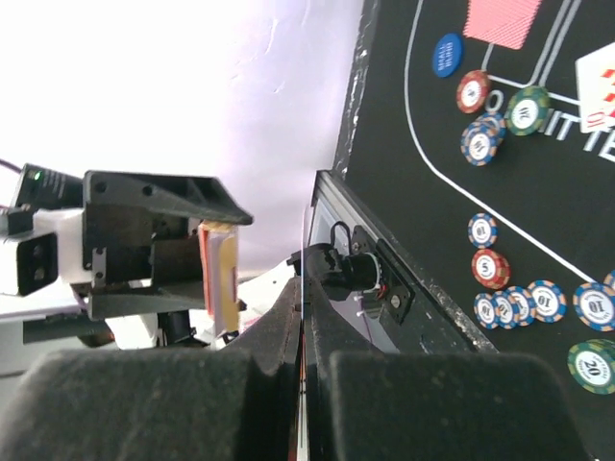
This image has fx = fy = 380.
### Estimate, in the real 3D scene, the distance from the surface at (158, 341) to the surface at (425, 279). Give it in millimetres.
421 millimetres

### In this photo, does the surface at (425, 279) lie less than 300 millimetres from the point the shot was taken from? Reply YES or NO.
NO

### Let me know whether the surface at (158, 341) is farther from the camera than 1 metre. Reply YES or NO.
NO

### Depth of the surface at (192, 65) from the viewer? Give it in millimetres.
663 millimetres

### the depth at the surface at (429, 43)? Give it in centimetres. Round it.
49 centimetres

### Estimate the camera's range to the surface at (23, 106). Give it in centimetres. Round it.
61 centimetres

